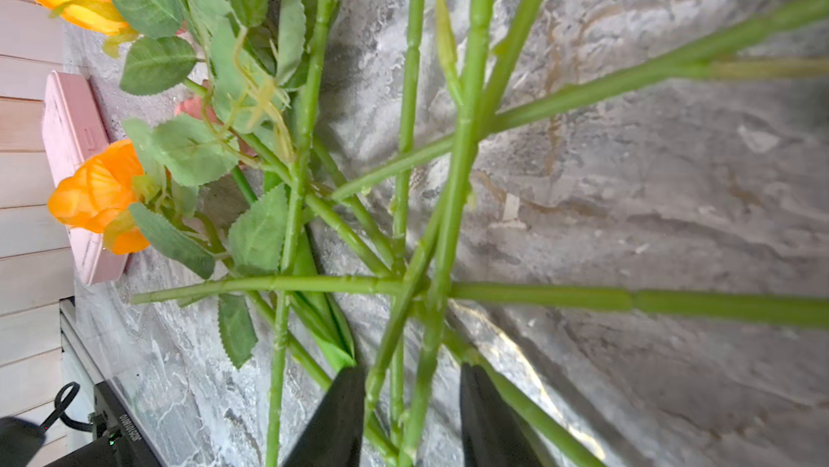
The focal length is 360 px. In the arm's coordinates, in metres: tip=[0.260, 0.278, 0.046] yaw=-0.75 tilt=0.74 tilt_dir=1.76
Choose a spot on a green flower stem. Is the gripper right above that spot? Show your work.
Green flower stem: pixel (814, 7)
Going straight down, the gripper lands at: (438, 366)
Error right in the picture ≈ 0.075 m
Error up in the picture ≈ 0.085 m
Picture right, in the arm's axes = (cos(yaw), sin(yaw)) = (cos(-0.75), sin(-0.75)) = (0.732, -0.682)
Picture up, in the arm's axes = (-sin(yaw), cos(yaw)) = (0.682, 0.732)
Move = error right × picture right + error up × picture up = 0.075 × (0.732, -0.682) + 0.085 × (0.682, 0.732) = (0.113, 0.011) m
Target = tip + move = (0.260, 0.278) + (0.113, 0.011) = (0.373, 0.289) m
Distance to move = √(0.113² + 0.011²) = 0.114 m
Lined up (within 0.02 m)? 0.114 ≥ 0.02, so no
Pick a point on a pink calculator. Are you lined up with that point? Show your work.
Pink calculator: pixel (72, 127)
Going straight down, the gripper lands at: (438, 366)
Error right in the picture ≈ -0.398 m
Error up in the picture ≈ 0.084 m
Picture right, in the arm's axes = (cos(yaw), sin(yaw)) = (cos(-0.75), sin(-0.75)) = (0.732, -0.682)
Picture up, in the arm's axes = (-sin(yaw), cos(yaw)) = (0.682, 0.732)
Move = error right × picture right + error up × picture up = -0.398 × (0.732, -0.682) + 0.084 × (0.682, 0.732) = (-0.234, 0.333) m
Target = tip + move = (0.260, 0.278) + (-0.234, 0.333) = (0.026, 0.611) m
Distance to move = √((-0.234)² + 0.333²) = 0.407 m
Lined up (within 0.02 m)? 0.407 ≥ 0.02, so no
